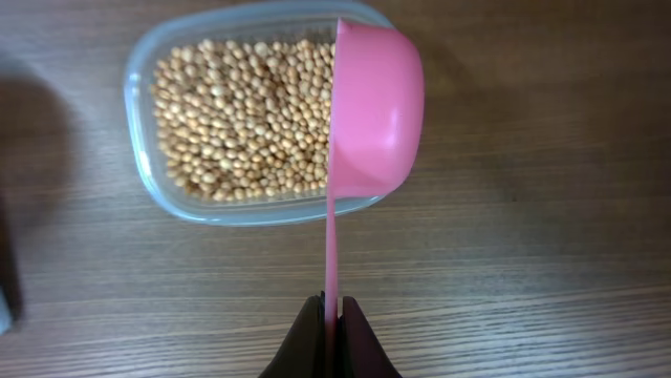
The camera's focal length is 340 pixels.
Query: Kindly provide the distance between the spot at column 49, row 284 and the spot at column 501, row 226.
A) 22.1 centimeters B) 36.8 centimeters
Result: B) 36.8 centimeters
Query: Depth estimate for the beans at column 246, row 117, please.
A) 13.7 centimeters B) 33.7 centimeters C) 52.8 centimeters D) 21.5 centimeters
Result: D) 21.5 centimeters
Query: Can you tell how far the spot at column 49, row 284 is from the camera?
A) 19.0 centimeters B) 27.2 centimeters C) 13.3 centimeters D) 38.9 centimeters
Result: B) 27.2 centimeters
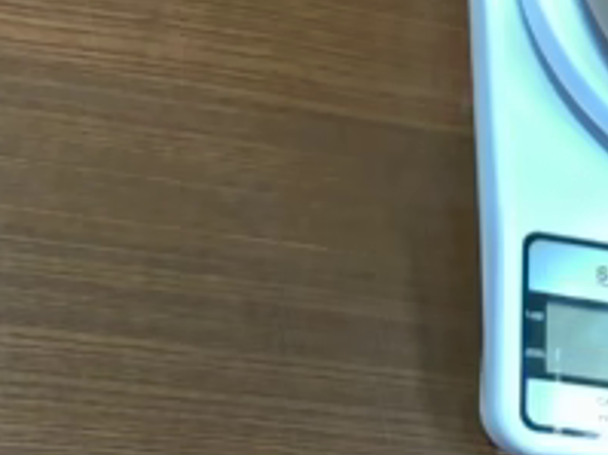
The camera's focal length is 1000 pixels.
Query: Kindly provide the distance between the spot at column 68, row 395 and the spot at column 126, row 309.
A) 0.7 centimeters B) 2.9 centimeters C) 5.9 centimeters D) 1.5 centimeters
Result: B) 2.9 centimeters
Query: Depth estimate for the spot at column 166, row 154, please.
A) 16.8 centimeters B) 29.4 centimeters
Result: B) 29.4 centimeters
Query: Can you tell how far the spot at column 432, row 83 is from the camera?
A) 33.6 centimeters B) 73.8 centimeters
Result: A) 33.6 centimeters
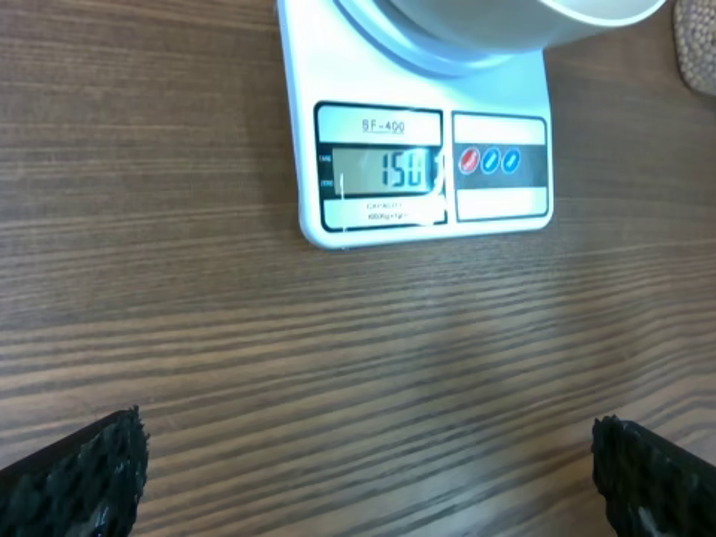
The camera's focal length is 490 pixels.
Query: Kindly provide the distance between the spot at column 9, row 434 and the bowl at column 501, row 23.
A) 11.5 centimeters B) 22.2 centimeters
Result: B) 22.2 centimeters
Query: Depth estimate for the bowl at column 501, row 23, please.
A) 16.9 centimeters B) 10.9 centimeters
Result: A) 16.9 centimeters
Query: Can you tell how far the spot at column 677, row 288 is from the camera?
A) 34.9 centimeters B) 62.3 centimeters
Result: A) 34.9 centimeters
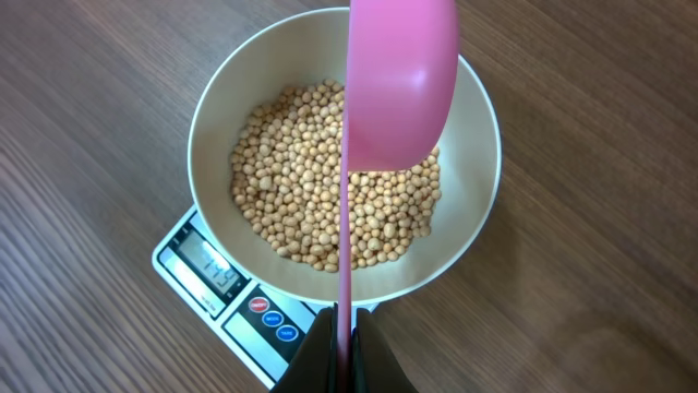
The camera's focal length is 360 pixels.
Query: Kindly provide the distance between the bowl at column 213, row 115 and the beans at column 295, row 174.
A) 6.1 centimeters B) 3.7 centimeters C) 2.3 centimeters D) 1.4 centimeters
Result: A) 6.1 centimeters
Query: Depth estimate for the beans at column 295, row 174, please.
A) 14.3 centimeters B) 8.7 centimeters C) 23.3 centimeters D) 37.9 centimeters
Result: C) 23.3 centimeters
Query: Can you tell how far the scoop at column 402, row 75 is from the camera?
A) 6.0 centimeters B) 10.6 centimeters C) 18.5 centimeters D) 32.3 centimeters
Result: B) 10.6 centimeters
